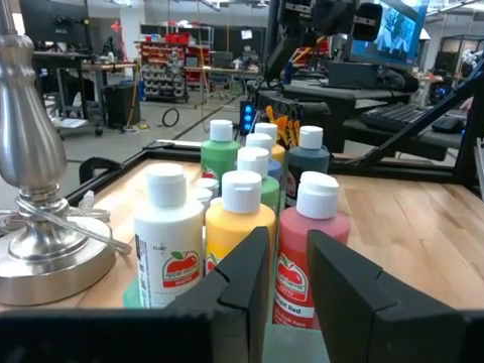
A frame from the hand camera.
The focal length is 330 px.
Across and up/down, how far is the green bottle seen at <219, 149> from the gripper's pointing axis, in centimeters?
It's 6 centimeters to the left and 5 centimeters down.

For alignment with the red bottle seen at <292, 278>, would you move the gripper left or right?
For the red bottle seen at <292, 278>, it's right.

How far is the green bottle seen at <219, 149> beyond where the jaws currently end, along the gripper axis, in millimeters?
Close to 323 millimeters.

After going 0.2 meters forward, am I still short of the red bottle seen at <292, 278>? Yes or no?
No

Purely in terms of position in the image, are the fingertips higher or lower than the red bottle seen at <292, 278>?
The fingertips are higher in the image.

